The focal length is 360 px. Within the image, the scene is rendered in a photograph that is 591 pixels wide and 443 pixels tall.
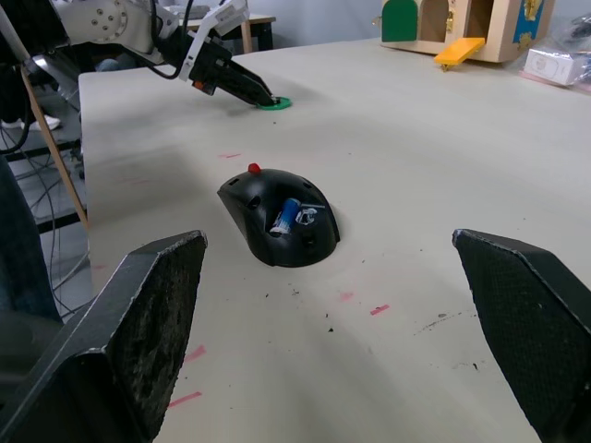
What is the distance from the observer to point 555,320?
0.064m

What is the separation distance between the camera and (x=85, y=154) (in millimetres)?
375

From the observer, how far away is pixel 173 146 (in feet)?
1.258

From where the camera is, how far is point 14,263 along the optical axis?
0.827 m

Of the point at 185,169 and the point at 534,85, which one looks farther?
the point at 534,85

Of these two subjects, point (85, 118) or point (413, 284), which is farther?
point (85, 118)

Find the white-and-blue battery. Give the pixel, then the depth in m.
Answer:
(285, 213), 0.225 m

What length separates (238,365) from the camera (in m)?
0.163

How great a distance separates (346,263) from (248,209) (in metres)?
0.070

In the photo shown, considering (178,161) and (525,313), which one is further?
(178,161)

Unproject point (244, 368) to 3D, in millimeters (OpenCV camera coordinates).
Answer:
(-22, 66, 161)

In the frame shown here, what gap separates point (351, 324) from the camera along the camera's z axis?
17.9 cm

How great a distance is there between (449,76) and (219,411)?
618mm

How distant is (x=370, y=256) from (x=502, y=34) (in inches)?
20.59

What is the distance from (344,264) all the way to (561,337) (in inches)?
6.16

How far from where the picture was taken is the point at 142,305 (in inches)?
2.55

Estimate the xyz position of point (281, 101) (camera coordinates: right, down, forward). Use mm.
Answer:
(-16, -154, 475)

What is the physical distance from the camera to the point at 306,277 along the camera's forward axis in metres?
0.210
